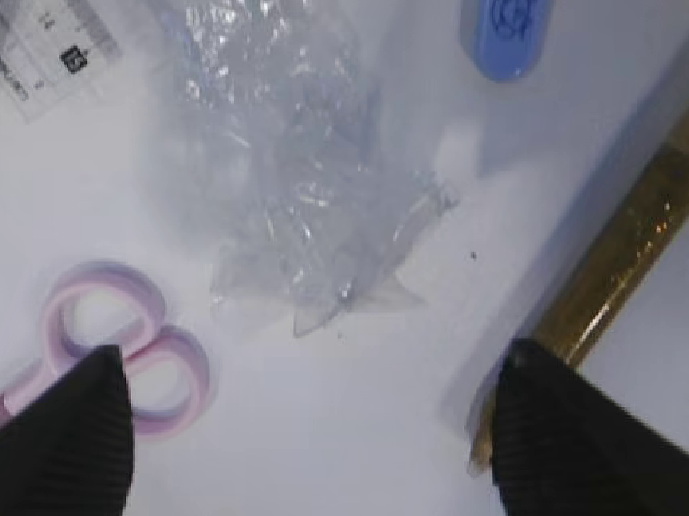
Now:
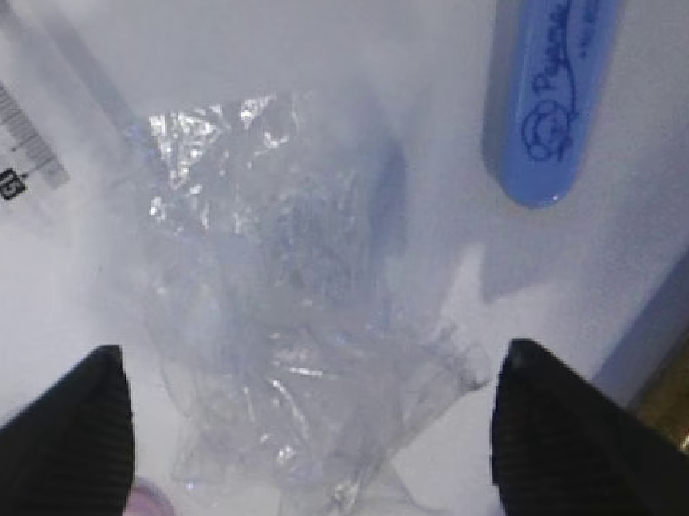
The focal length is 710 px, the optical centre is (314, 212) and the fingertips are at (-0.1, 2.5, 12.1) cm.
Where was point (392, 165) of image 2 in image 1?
[385, 44]
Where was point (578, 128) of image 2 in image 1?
[536, 10]
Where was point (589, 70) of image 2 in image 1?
out of view
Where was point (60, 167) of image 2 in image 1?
[115, 45]
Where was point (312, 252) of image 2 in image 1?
[319, 118]
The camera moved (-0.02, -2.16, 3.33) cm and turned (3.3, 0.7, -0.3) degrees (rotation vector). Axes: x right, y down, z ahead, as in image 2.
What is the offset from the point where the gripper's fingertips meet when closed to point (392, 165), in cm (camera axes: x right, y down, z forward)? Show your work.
Match in image 1: (385, 44)
Lens distortion: small
Corrected for the turn = (385, 44) rotated by (-3.3, -0.7, 0.3) degrees = (376, 87)
Disparity in y = 87 - 165 = -78 px
Pixels from centre = 87 - 212 = -125 px
Depth = (focal length * move down - pixels from centre * move ahead) / disparity = (710 * (-2.16) - (-125) * 3.33) / (-78) = (-1533.6 - (-416.25)) / (-78) = -1117.35 / (-78) = 14.3 cm
Right of the camera = (x - centre x) * depth / focal length = (392 - 314) * 14.3 / 710 = 1.6 cm
Down from the camera = (y - centre y) * depth / focal length = (165 - 212) * 14.3 / 710 = -0.9 cm
Offset = (right, down, depth) - fingertips = (1.6, -0.9, 14.3) - (-0.1, 2.5, 12.1) = (1.7, -3.4, 2.2) cm
Between the fingers? no
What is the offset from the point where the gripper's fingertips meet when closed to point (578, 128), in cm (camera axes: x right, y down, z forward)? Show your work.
Match in image 1: (536, 10)
Lens distortion: small
Corrected for the turn = (536, 10) rotated by (-3.3, -0.7, 0.3) degrees = (524, 55)
Disparity in y = 55 - 128 = -73 px
Pixels from centre = 55 - 212 = -157 px
Depth = (focal length * move down - pixels from centre * move ahead) / disparity = (710 * (-2.16) - (-157) * 3.33) / (-73) = (-1533.6 - (-522.81)) / (-73) = -1010.79 / (-73) = 13.8 cm
Right of the camera = (x - centre x) * depth / focal length = (578 - 314) * 13.8 / 710 = 5.1 cm
Down from the camera = (y - centre y) * depth / focal length = (128 - 212) * 13.8 / 710 = -1.6 cm
Offset = (right, down, depth) - fingertips = (5.1, -1.6, 13.8) - (-0.1, 2.5, 12.1) = (5.2, -4.1, 1.7) cm
Between the fingers? no
